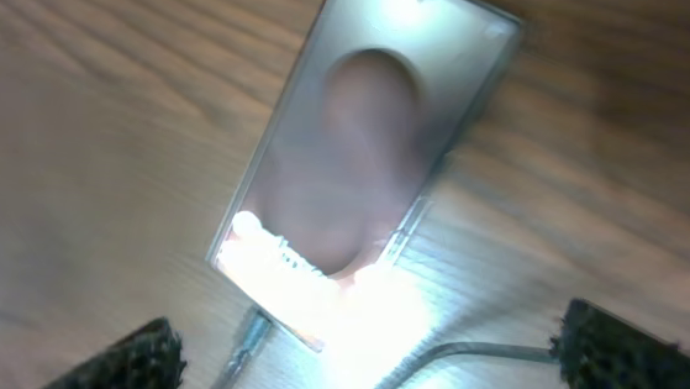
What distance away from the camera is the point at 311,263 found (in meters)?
0.18

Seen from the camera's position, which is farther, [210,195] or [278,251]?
[210,195]

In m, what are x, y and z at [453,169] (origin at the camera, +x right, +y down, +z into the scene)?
(0.045, -0.010, 0.164)

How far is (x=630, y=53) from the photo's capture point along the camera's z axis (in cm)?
13.6

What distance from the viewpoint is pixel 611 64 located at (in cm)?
13.8

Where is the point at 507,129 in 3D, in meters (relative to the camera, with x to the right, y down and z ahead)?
(0.064, -0.026, 0.154)

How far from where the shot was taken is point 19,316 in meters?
0.29

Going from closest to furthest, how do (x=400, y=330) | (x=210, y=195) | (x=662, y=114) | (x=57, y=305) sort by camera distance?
(x=662, y=114) → (x=400, y=330) → (x=210, y=195) → (x=57, y=305)

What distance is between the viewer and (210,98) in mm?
204

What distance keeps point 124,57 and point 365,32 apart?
0.474ft

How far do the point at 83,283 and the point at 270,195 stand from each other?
0.16 metres

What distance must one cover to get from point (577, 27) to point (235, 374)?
231 millimetres

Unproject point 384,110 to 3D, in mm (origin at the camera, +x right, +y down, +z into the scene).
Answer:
(16, -34, 161)

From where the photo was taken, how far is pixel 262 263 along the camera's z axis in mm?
194

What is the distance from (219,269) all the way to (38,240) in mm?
149

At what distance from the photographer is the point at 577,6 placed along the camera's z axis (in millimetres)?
140

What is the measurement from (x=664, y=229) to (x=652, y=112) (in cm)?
4.2

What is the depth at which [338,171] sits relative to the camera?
0.565ft

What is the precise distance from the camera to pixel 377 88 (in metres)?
0.16

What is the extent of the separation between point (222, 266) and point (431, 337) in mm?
110

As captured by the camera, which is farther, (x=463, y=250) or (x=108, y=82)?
(x=108, y=82)

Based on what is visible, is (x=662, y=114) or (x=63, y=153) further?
(x=63, y=153)

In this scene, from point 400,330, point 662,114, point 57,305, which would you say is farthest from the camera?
point 57,305
